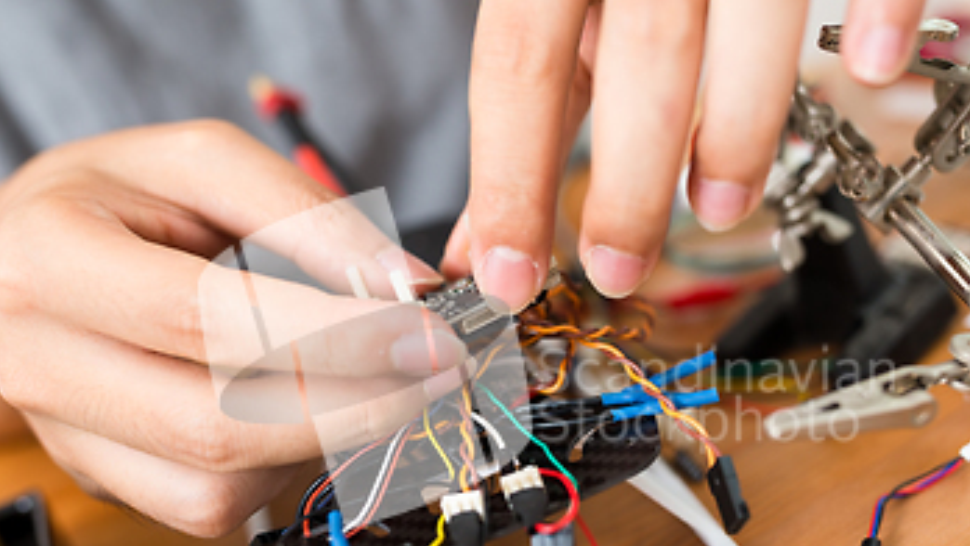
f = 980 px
Q1. Estimate how far from the lens the black plastic part @ (845, 307) is. Use a full sentence.
A1. In this image, the depth of the black plastic part @ (845, 307) is roughly 323 millimeters.

Q2. Which one is more in the foreground, the metal arm @ (901, 213) or point (742, 54)? Use a full sentence.
A2. In the depth comparison of the metal arm @ (901, 213) and point (742, 54), the closer one is point (742, 54).

Q3. Which of these two is further from the camera: point (701, 54), point (681, 544)? Use a full sentence.
A3. Looking at point (701, 54) and point (681, 544), the one further back is point (681, 544).

Q4. distance camera point (321, 422)
Use a full sentence.
A4. Measured from the camera, point (321, 422) is 234 millimeters away.

Q5. distance the black plastic part @ (845, 307) and point (742, 54)
Use a full sentence.
A5. The Euclidean distance from the black plastic part @ (845, 307) to point (742, 54) measures 133 millimeters.

